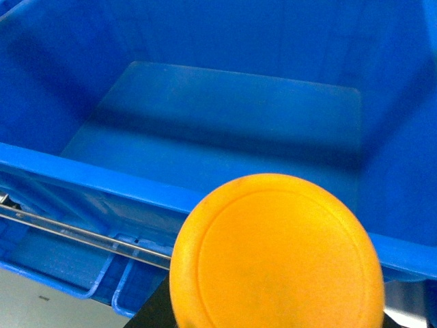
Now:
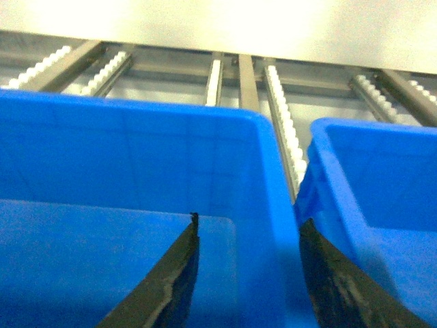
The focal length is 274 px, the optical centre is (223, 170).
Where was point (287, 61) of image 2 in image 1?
out of view
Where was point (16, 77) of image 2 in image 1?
out of view
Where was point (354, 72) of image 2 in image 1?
out of view
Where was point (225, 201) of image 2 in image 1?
[357, 70]
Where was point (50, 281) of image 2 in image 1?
[213, 118]
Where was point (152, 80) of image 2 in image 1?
out of view
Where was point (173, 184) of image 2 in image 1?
[313, 49]
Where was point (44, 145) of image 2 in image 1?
[214, 9]
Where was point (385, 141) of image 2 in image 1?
out of view
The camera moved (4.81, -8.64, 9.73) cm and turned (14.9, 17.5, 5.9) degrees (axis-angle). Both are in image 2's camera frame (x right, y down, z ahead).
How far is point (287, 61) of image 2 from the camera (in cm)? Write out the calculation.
Same point in image 1: out of view, so can't triangulate
Estimated depth ≈ 89.7 cm
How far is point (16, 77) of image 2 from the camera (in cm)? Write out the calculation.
Same point in image 1: out of view, so can't triangulate
Estimated depth ≈ 88.5 cm
